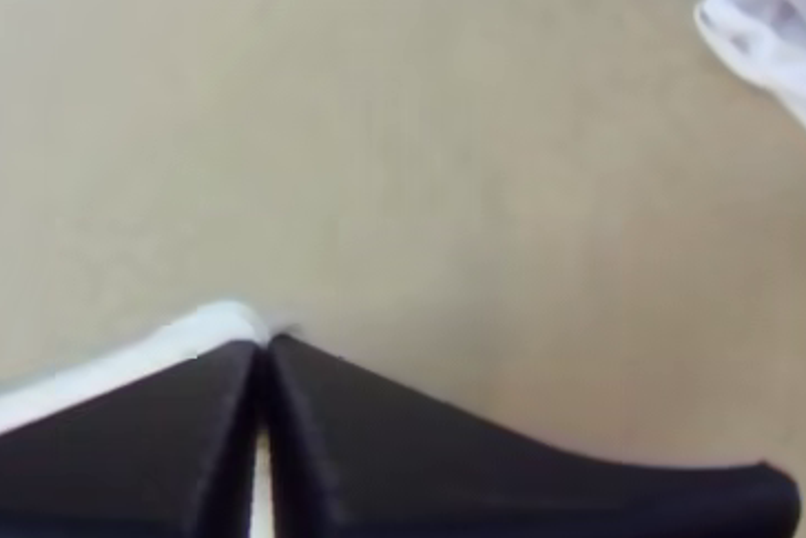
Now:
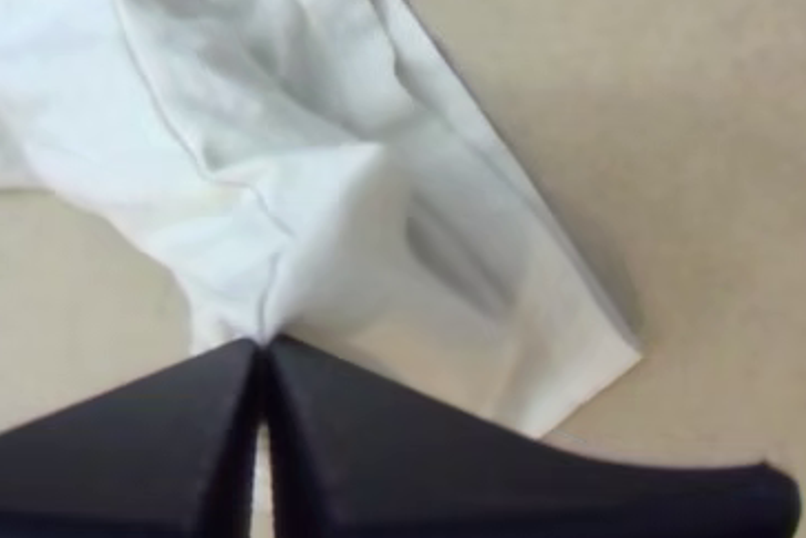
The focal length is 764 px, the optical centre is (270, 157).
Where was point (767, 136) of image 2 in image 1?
[699, 452]
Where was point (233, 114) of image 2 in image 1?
hidden
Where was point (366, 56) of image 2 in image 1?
hidden
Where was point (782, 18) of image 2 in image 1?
[718, 342]
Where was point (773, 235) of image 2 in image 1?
out of view
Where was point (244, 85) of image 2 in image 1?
hidden
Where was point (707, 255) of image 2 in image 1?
out of view
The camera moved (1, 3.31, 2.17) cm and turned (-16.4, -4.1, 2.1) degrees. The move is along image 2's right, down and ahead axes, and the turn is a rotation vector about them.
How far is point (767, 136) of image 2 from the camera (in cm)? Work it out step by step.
In image 1: (699, 452)
Lens distortion: too large to triangulate
Depth by eye ≈ 17.2 cm
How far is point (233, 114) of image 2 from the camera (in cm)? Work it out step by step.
In image 1: hidden, so can't triangulate
Depth by eye ≈ 20.2 cm
